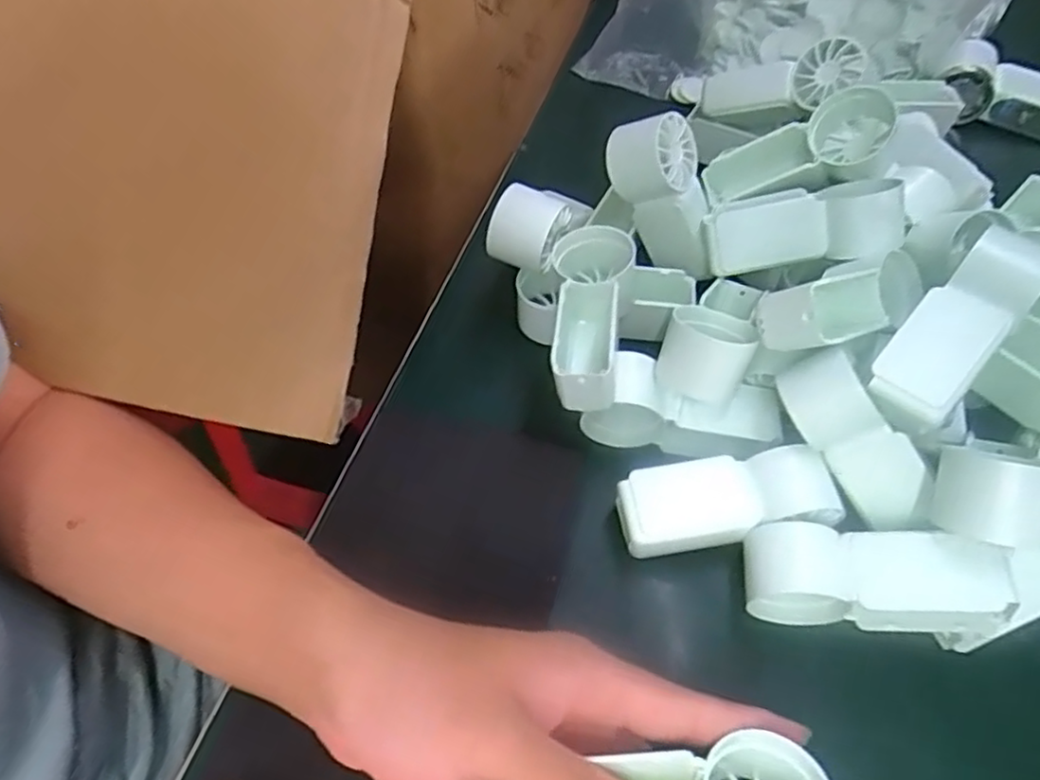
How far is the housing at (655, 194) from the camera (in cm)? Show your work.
Edge pixels: (666, 112), (698, 279)
True size ≈ 9.2 cm
Size in the image = √((698 - 666)² + (279 - 112)²) = 170 px
Focal length ≈ 680 px
Depth = focal length · true size / size in the image = 680 · 9.2 / 170 = 36.8 cm
